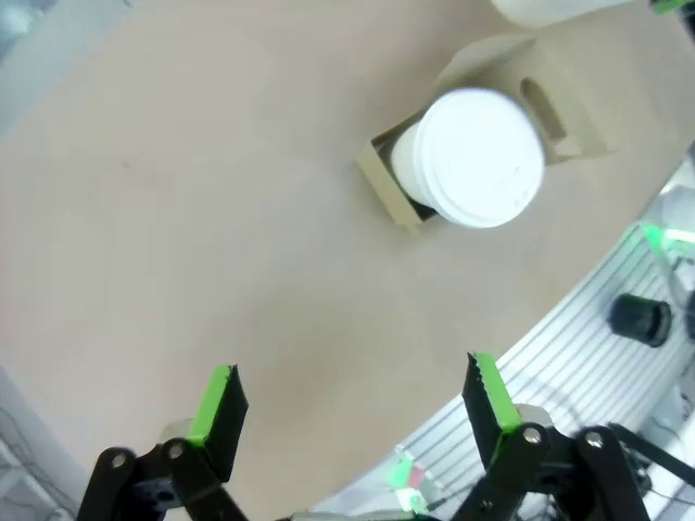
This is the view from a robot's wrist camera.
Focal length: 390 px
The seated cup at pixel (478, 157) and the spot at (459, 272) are 20.3 centimeters apart.
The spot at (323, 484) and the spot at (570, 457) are 40.5 centimeters apart.
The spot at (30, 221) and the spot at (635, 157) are 78.9 centimeters apart.
